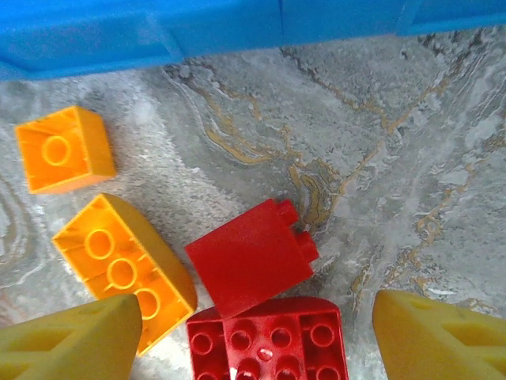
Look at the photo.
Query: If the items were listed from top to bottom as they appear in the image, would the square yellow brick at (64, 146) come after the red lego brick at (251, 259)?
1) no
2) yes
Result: 1
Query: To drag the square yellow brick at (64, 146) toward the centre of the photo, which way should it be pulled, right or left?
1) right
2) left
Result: 1
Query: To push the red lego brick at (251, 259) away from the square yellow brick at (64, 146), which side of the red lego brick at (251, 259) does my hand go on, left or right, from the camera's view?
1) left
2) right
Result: 1
